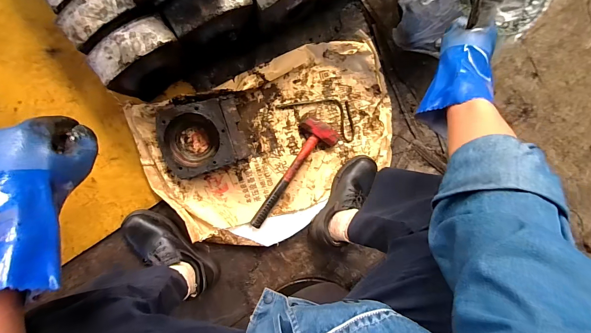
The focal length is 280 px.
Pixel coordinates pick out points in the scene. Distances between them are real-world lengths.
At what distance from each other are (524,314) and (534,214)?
9.5cm

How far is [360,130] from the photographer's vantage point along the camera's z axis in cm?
77.2

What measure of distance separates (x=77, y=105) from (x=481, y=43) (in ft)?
2.789

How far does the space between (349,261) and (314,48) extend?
59.2 centimetres

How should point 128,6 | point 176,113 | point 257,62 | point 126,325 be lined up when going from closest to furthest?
1. point 126,325
2. point 128,6
3. point 176,113
4. point 257,62

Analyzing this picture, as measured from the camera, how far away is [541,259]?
0.729 feet

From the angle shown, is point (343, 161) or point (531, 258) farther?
point (343, 161)

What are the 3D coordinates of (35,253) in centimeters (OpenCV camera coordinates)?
(-22.4, 7.5, 23.8)

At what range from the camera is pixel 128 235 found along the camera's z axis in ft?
2.266

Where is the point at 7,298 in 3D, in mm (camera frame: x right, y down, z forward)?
(-258, 118, 247)

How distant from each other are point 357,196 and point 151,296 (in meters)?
0.482

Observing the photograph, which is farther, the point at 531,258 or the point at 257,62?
the point at 257,62

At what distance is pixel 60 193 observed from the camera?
28.9 centimetres

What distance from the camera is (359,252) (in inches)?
32.34

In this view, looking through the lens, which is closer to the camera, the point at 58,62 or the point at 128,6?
the point at 128,6

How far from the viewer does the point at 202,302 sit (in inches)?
30.41

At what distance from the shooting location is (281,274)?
2.582ft

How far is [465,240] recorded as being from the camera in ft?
0.900

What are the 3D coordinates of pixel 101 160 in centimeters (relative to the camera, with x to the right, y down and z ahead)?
(-48.4, -1.4, 68.8)

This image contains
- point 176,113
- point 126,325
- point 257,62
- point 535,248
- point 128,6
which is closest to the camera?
point 535,248

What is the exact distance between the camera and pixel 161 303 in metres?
0.463

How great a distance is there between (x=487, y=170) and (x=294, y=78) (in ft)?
1.744

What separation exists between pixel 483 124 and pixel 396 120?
43.9cm
